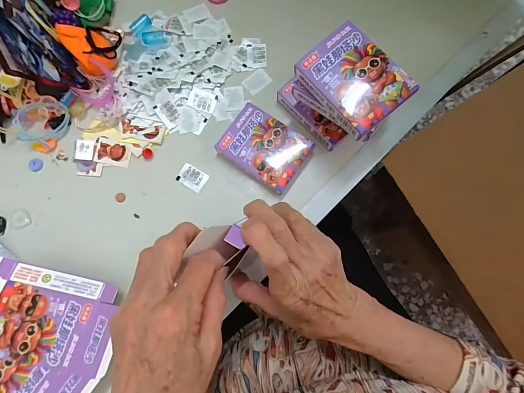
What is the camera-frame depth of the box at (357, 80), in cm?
27.8
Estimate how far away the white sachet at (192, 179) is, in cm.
35.8
